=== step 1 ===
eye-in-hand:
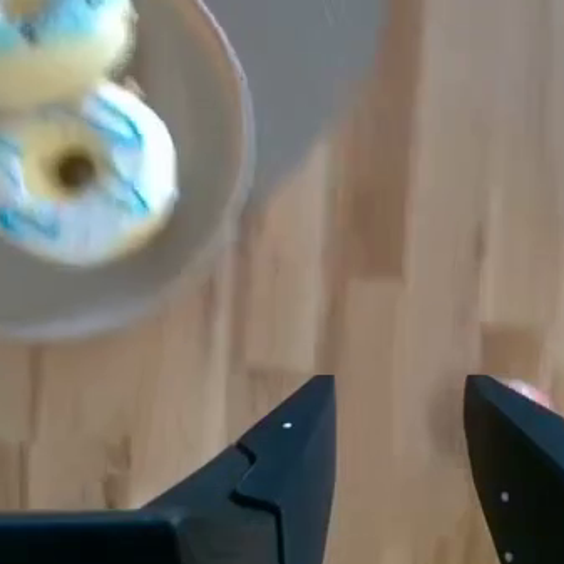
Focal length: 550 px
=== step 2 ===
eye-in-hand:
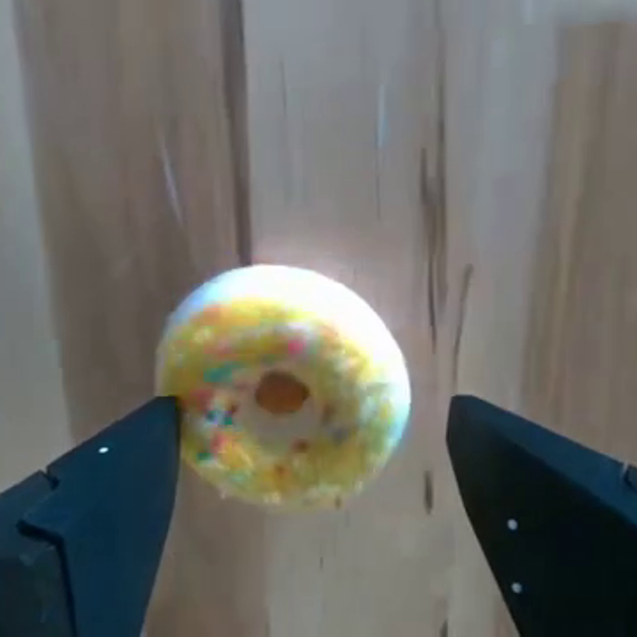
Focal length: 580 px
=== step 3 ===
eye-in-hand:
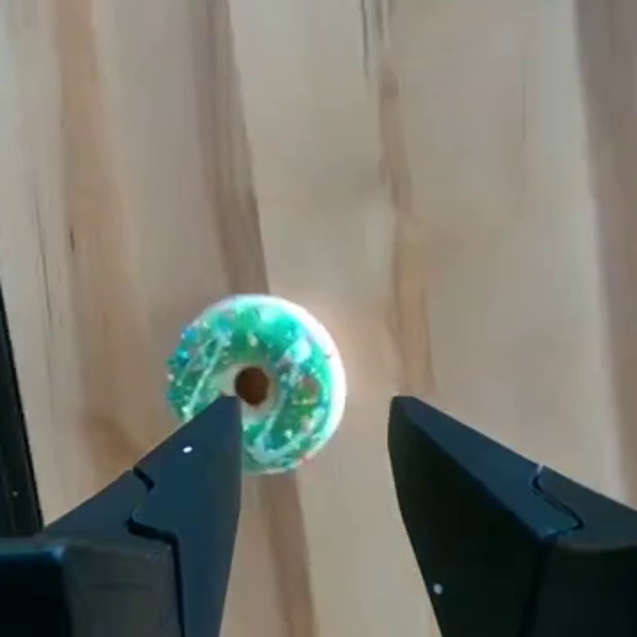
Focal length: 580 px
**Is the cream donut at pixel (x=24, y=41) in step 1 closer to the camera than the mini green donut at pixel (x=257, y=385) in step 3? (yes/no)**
No.

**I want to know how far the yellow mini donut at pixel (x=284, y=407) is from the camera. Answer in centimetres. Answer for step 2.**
Around 11.3 centimeters.

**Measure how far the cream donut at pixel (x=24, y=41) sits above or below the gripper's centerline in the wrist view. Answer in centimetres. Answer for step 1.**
7.8 centimeters up.

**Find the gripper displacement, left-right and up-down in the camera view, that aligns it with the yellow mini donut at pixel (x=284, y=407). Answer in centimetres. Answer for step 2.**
0.7 centimeters left and 0.1 centimeters up.

